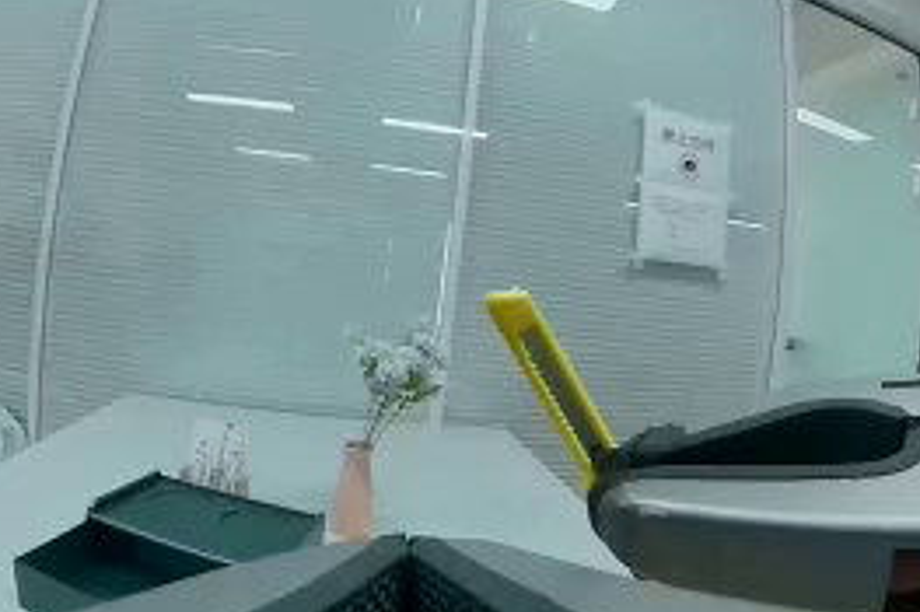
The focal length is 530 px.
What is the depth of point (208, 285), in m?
1.323
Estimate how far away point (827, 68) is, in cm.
166.4
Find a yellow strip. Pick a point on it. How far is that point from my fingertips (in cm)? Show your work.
Where the fingertips would meet: at (456, 508), depth ≈ 11.0 cm
Yellow strip: at (515, 312), depth ≈ 14.8 cm
Forward = object depth - fingertip depth = 14.8 - 11.0 = 3.8 cm
Right of the fingertips ≈ 1.9 cm
Down from the fingertips ≈ -4.0 cm
Straight-line distance = √(forward² + right² + down²) = √(3.8² + 1.9² + (-4.0)²) = 5.8 cm
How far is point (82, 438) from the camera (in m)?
0.897
